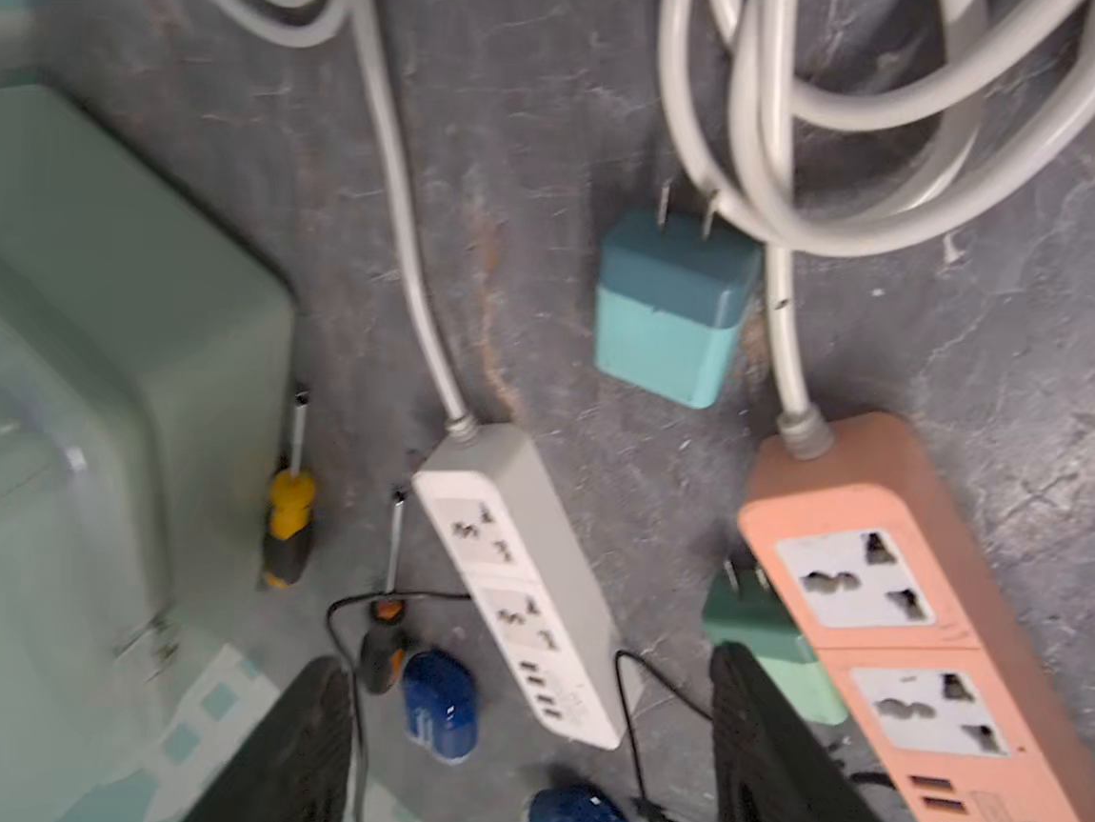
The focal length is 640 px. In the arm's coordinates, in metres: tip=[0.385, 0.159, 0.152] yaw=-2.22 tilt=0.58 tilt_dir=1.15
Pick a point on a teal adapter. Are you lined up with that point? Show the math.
Teal adapter: at (675, 282)
Where the gripper would land: (770, 309)
Error right in the picture ≈ -0.024 m
Error up in the picture ≈ 0.010 m
Picture right, in the arm's axes = (cos(yaw), sin(yaw)) = (cos(-2.22), sin(-2.22)) = (-0.605, -0.797)
Picture up, in the arm's axes = (-sin(yaw), cos(yaw)) = (0.797, -0.605)
Move = error right × picture right + error up × picture up = -0.024 × (-0.605, -0.797) + 0.010 × (0.797, -0.605) = (0.022, 0.013) m
Target = tip + move = (0.385, 0.159) + (0.022, 0.013) = (0.407, 0.172) m
Length of the move = √(0.022² + 0.013²) = 0.026 m
Lined up (within 0.02 m)? 0.026 ≥ 0.02, so no
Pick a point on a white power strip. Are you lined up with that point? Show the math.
White power strip: at (485, 485)
Where the gripper would land: (770, 309)
Error right in the picture ≈ -0.091 m
Error up in the picture ≈ -0.099 m
Picture right, in the arm's axes = (cos(yaw), sin(yaw)) = (cos(-2.22), sin(-2.22)) = (-0.605, -0.797)
Picture up, in the arm's axes = (-sin(yaw), cos(yaw)) = (0.797, -0.605)
Move = error right × picture right + error up × picture up = -0.091 × (-0.605, -0.797) + (-0.099) × (0.797, -0.605) = (-0.024, 0.132) m
Target = tip + move = (0.385, 0.159) + (-0.024, 0.132) = (0.361, 0.291) m
Length of the move = √((-0.024)² + 0.132²) = 0.134 m
Lined up (within 0.02 m)? 0.134 ≥ 0.02, so no
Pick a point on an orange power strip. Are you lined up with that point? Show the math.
Orange power strip: at (853, 528)
Where the gripper would land: (770, 309)
Error right in the picture ≈ 0.039 m
Error up in the picture ≈ -0.045 m
Picture right, in the arm's axes = (cos(yaw), sin(yaw)) = (cos(-2.22), sin(-2.22)) = (-0.605, -0.797)
Picture up, in the arm's axes = (-sin(yaw), cos(yaw)) = (0.797, -0.605)
Move = error right × picture right + error up × picture up = 0.039 × (-0.605, -0.797) + (-0.045) × (0.797, -0.605) = (-0.059, -0.004) m
Target = tip + move = (0.385, 0.159) + (-0.059, -0.004) = (0.326, 0.155) m
Length of the move = √((-0.059)² + (-0.004)²) = 0.059 m
Lined up (within 0.02 m)? 0.059 ≥ 0.02, so no
